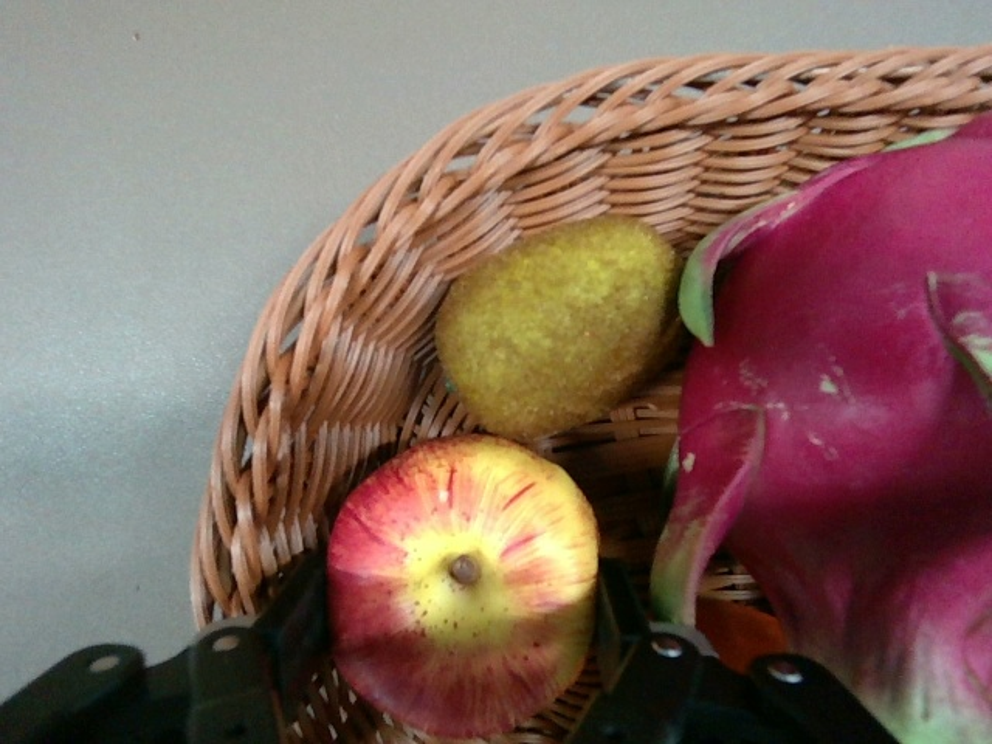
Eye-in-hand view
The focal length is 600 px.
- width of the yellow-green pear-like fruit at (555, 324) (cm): 6.2
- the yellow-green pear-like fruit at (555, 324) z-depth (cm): 13.9
